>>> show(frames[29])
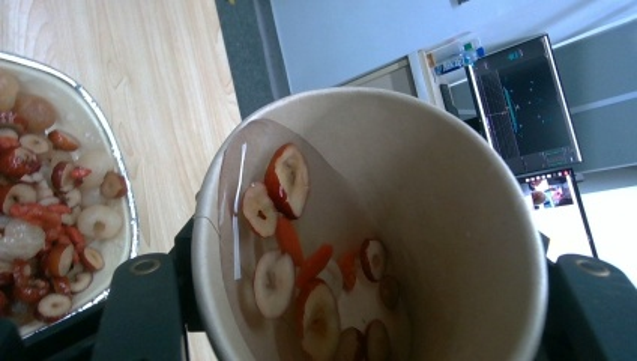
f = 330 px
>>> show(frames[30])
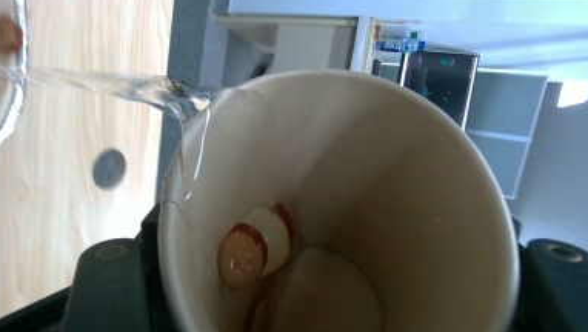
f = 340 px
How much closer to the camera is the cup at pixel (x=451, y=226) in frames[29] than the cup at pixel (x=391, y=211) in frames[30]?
23 millimeters.
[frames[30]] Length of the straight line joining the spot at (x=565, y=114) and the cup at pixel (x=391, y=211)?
2371 millimeters.
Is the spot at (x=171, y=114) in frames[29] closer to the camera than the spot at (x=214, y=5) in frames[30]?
Yes.
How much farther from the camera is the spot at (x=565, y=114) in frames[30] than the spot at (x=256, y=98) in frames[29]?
394 millimeters.
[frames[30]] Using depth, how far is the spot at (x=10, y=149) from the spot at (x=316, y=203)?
296 millimeters.
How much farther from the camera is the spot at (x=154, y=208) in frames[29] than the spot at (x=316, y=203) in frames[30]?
209 millimeters.
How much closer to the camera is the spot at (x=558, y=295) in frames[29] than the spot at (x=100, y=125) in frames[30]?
307 millimeters.
